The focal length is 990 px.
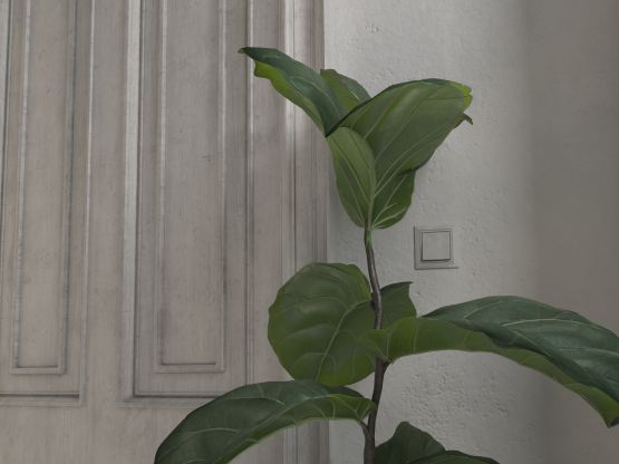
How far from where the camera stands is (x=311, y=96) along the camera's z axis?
1.10 metres

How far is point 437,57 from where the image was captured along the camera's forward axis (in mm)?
1836

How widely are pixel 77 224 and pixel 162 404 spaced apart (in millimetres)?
507

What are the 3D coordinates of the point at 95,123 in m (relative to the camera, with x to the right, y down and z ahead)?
(-0.48, -0.25, 2.27)

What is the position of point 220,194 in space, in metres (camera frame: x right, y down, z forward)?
(-0.18, -0.08, 2.02)

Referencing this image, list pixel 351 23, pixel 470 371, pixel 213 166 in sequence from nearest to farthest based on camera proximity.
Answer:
pixel 470 371, pixel 351 23, pixel 213 166

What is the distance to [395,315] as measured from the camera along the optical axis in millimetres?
1664

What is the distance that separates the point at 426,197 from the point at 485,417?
0.41 meters

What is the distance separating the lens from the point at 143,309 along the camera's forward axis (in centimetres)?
215

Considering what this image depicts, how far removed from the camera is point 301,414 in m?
1.35

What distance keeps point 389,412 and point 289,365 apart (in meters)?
0.21

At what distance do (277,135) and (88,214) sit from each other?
22.2 inches

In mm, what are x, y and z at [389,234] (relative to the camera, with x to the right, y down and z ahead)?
(149, 5, 1822)

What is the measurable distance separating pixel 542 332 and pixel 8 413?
148cm

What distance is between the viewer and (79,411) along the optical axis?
7.26ft

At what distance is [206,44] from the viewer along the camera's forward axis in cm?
210

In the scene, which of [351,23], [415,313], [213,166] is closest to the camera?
[415,313]

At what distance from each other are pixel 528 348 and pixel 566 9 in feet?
2.77

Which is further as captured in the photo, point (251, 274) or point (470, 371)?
point (251, 274)

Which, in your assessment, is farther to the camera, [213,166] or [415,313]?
[213,166]

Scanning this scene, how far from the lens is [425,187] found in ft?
5.95

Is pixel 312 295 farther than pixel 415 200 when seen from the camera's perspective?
No

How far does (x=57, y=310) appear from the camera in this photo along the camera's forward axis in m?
2.33
